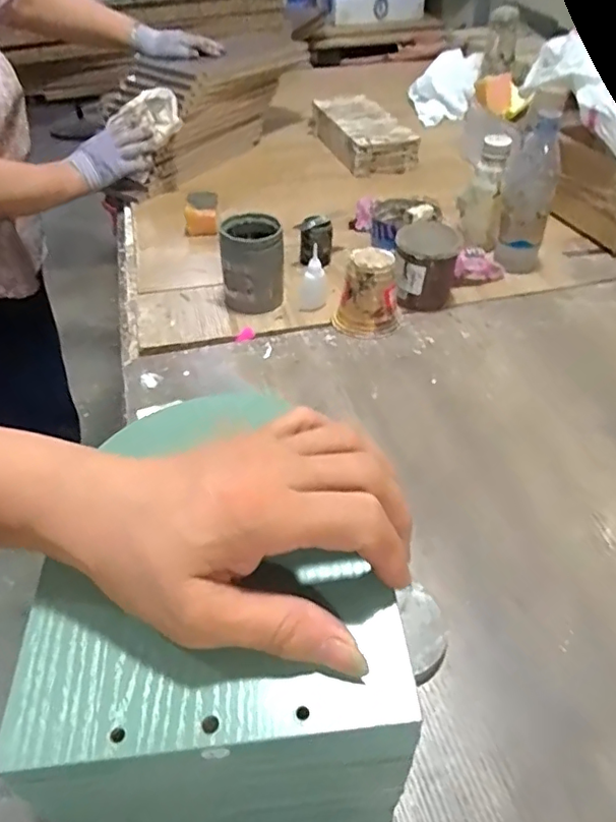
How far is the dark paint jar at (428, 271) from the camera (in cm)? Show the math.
Edges: (428, 220), (428, 312)
Real size: about 12.7 cm
Size in the image = 312 - 220 = 92 px
Focal length: about 570 px
Depth = focal length * real size / size in the image = 570 * 12.7 / 92 = 78.7 cm
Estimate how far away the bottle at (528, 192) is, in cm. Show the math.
Edges: (546, 110), (507, 272)
Real size: about 24.5 cm
Size in the image = sqrt((546 - 507)^2 + (272 - 110)^2) = 167 px
Depth = focal length * real size / size in the image = 570 * 24.5 / 167 = 83.6 cm
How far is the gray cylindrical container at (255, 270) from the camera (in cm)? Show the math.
Edges: (248, 213), (257, 314)
Real size: about 14.0 cm
Size in the image = sqrt((257 - 248)^2 + (314 - 213)^2) = 101 px
Depth = focal length * real size / size in the image = 570 * 14.0 / 101 = 79.0 cm
